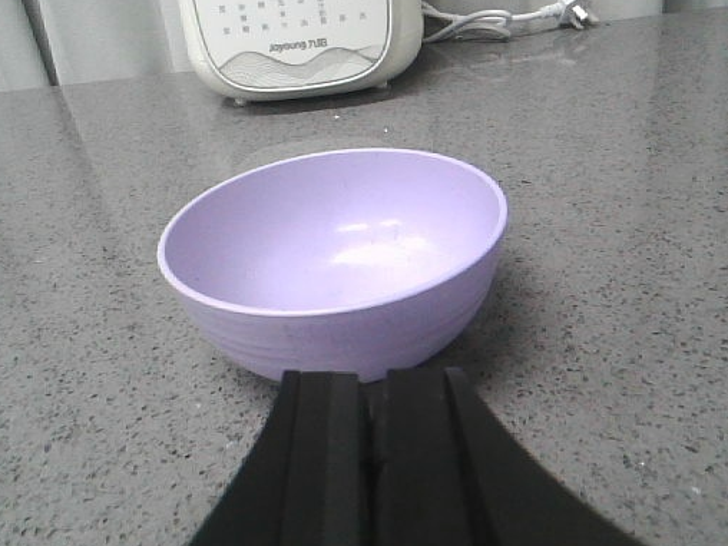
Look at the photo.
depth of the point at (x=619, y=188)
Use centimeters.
39.1 centimeters
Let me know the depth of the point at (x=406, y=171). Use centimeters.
31.8 centimeters
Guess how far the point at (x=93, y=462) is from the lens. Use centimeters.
26.0 centimeters
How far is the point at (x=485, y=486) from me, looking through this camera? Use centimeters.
8.0 centimeters
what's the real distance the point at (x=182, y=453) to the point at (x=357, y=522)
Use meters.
0.194 meters
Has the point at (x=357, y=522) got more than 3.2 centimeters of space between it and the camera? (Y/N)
Y
